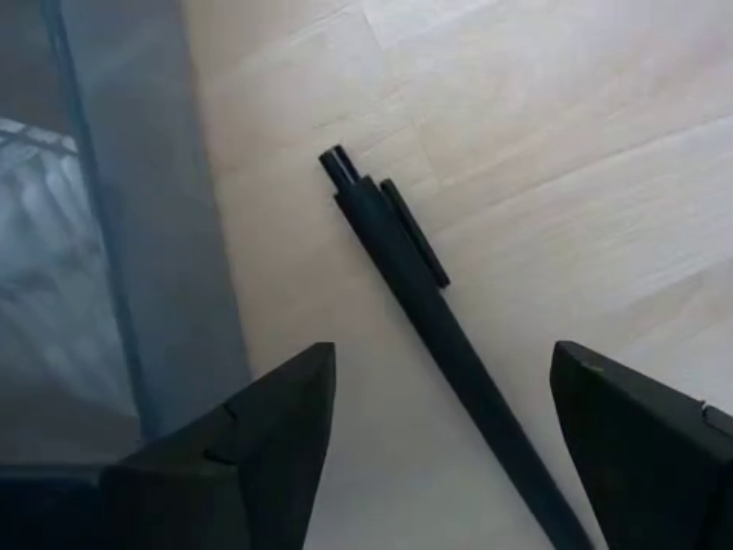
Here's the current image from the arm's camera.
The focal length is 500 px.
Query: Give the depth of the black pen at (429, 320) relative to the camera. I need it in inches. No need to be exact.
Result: 5
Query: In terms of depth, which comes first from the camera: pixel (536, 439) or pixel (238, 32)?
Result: pixel (238, 32)
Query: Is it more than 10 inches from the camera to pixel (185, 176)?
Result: No.
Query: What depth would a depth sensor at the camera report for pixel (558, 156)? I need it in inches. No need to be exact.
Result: 5
